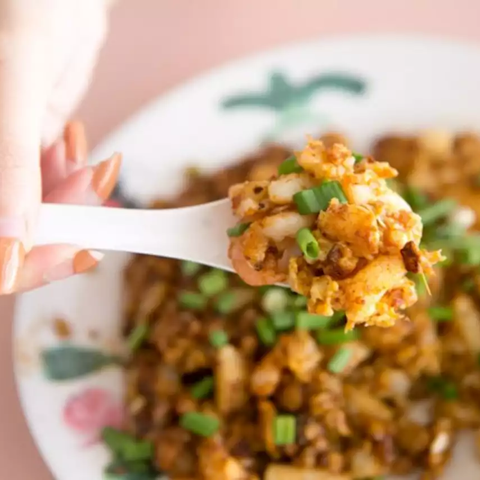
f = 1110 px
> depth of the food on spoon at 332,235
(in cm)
26.6 centimeters.
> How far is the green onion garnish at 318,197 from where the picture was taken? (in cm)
26.9 centimeters.
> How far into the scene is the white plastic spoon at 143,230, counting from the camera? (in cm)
29.5 centimeters.
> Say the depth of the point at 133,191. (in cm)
37.5 centimeters.
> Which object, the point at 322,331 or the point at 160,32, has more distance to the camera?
The point at 160,32.
